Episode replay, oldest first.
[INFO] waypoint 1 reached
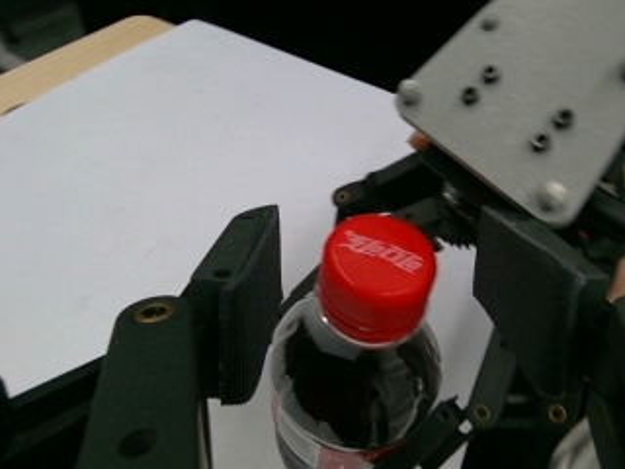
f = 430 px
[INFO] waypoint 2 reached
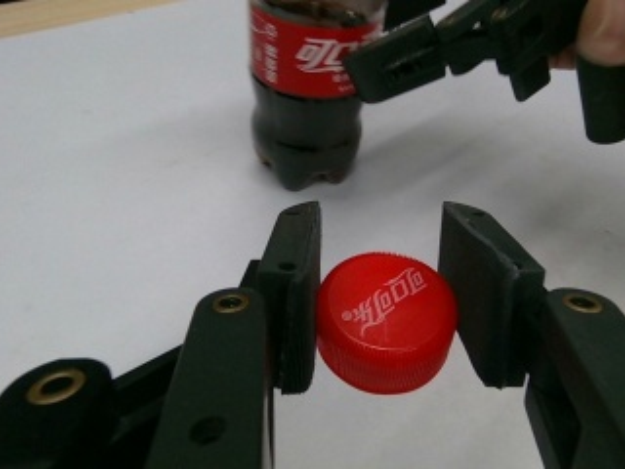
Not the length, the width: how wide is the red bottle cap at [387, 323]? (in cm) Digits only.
2.9

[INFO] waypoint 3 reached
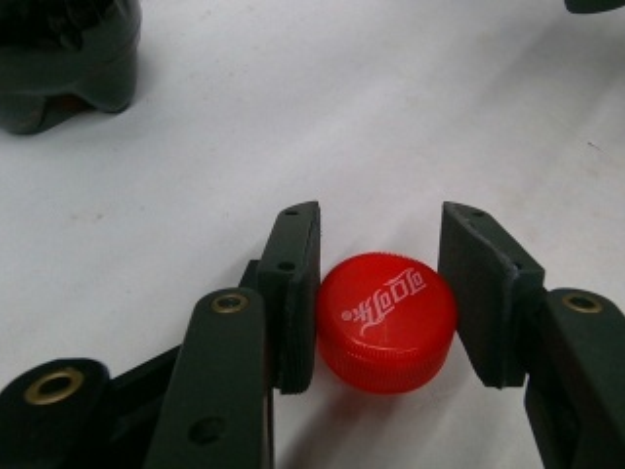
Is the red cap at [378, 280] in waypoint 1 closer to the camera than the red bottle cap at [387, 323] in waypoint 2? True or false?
False.

